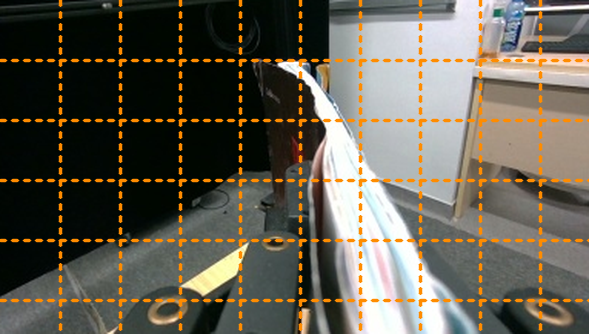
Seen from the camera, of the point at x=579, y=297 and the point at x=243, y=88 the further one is the point at x=243, y=88.
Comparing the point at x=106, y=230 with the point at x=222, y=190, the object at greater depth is the point at x=222, y=190.
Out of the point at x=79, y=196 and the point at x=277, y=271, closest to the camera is the point at x=277, y=271.
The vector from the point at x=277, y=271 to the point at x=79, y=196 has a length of 146 cm.
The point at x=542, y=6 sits 139 cm from the camera.
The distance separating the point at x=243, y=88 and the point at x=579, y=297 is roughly 155 cm.
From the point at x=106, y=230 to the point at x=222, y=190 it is 67 cm.
